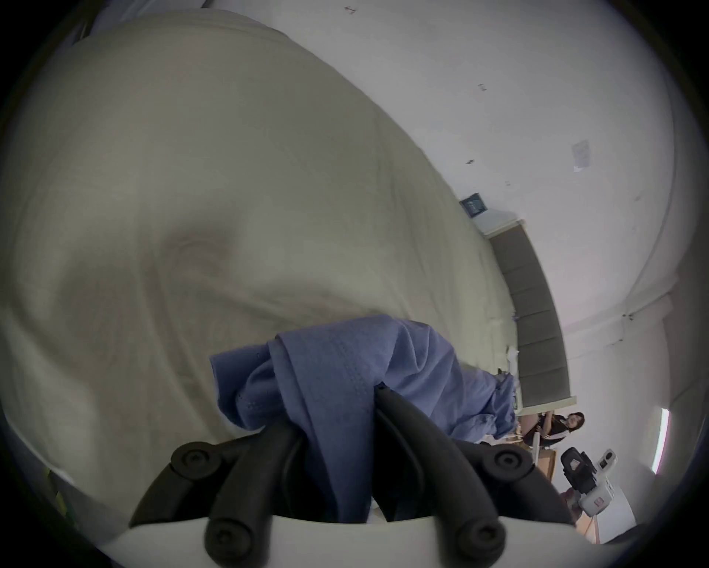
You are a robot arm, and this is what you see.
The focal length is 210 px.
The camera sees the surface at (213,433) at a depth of 8.1 cm.
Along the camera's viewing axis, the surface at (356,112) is 40.0 cm out.
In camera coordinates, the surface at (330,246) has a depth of 19.6 cm.
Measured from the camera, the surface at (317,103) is 28.3 cm away.
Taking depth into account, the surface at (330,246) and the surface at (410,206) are 26.3 cm apart.
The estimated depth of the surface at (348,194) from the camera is 24.5 cm.
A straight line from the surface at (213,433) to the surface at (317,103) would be 46.0 cm long.
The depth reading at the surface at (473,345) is 42.0 cm.
